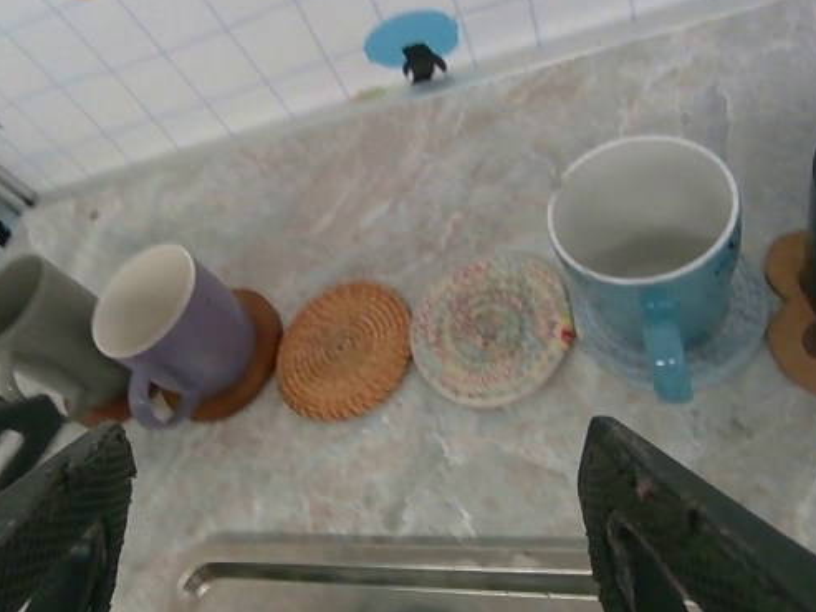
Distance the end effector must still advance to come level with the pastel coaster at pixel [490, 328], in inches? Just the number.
11
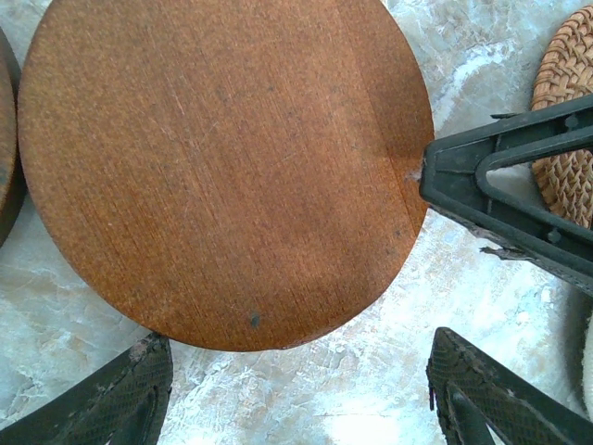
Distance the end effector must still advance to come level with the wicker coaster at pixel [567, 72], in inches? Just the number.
3
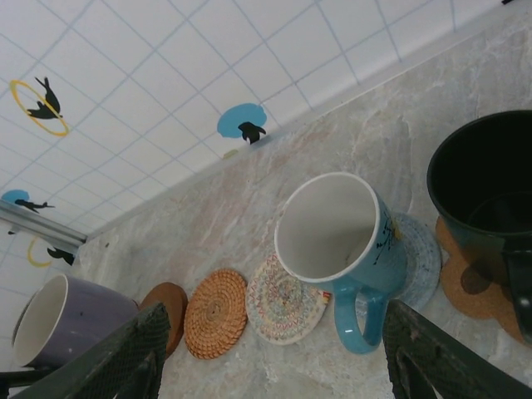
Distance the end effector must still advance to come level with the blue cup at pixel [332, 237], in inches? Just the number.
7
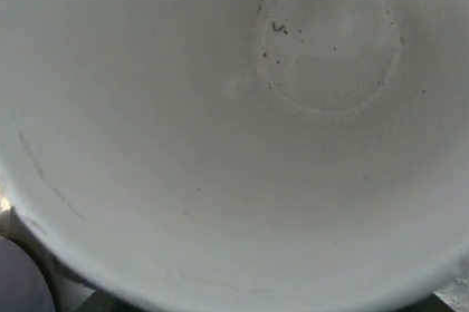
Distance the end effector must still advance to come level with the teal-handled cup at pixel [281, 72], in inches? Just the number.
3
